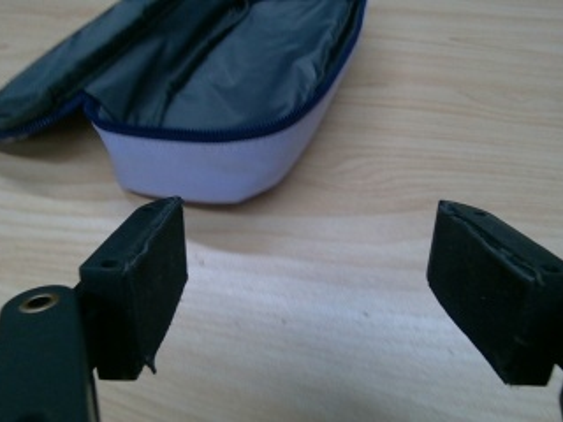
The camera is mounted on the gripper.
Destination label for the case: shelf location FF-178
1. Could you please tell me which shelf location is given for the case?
Shelf location FF-178.
2. Depth estimate for the spot at pixel column 489, row 43, please. (Unit: inches)
10.6
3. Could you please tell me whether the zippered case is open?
Yes, it is open.
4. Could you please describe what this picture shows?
An open, pale zippered case with a dark grey lining sits on a light wood-grain surface, with two black gripper fingers in the foreground.
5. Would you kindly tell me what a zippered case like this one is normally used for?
Storing and carrying small items.
